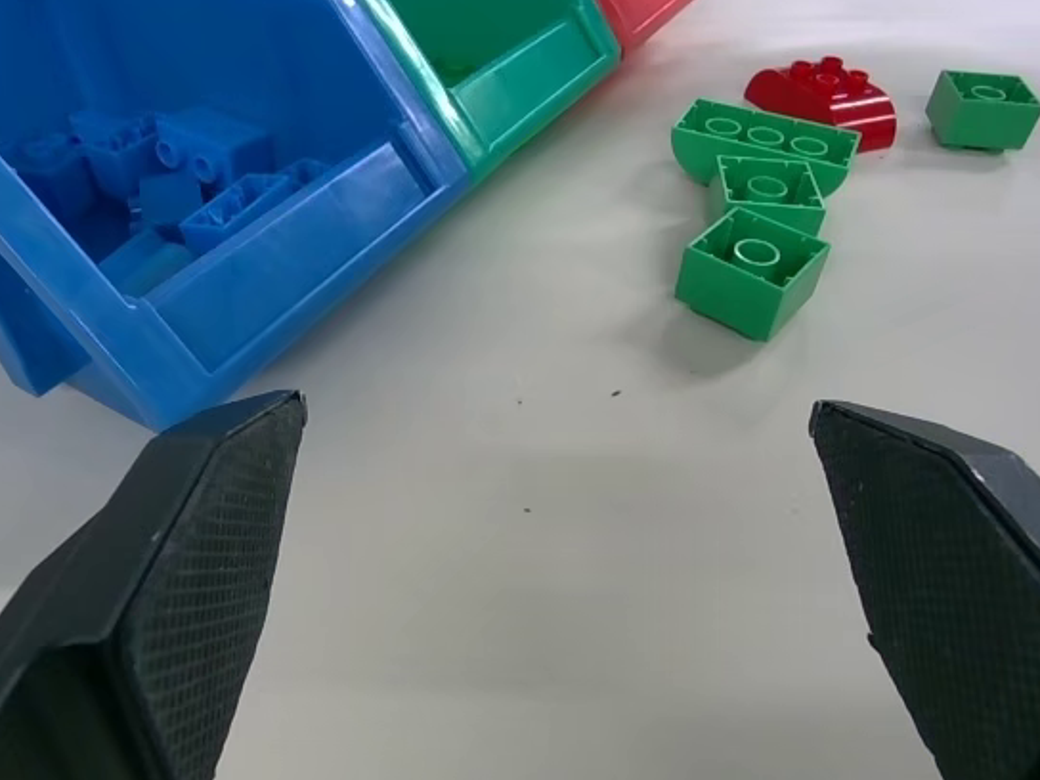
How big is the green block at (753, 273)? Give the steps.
Physical size ≈ 3.6 cm
Edges: (693, 243), (806, 299)
Size in pixels = √((806 − 693)² + (299 − 243)²) = 126 px
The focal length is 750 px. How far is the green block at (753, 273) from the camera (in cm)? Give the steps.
Depth = focal length × physical size / size in pixels = 750 × 3.6 / 126 = 21.4 cm
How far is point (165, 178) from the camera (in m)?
0.246
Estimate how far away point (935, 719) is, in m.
0.074
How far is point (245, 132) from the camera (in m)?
0.245
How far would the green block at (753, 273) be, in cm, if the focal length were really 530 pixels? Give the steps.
Depth = focal length × physical size / size in pixels = 530 × 3.6 / 126 = 15.1 cm
